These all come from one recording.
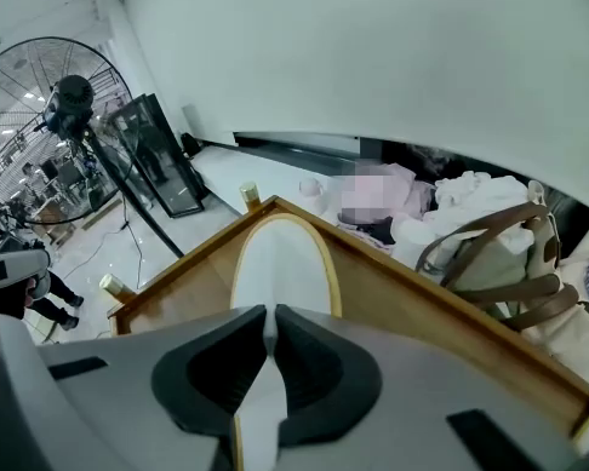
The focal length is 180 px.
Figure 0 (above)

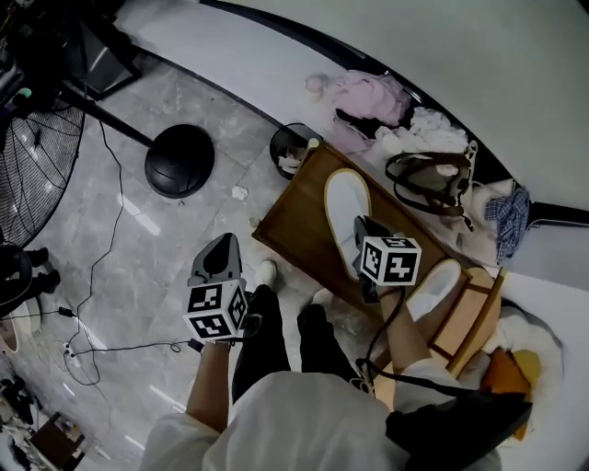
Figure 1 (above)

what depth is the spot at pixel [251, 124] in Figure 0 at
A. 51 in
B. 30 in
B

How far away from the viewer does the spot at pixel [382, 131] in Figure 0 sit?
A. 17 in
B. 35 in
A

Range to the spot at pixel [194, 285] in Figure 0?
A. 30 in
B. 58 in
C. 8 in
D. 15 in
C

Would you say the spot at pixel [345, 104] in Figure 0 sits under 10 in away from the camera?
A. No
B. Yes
A

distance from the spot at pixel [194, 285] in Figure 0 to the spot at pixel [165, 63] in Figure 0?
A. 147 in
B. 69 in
B

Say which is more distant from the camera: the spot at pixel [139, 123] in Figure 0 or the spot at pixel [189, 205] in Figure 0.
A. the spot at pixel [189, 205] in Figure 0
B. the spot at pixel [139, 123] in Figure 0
A

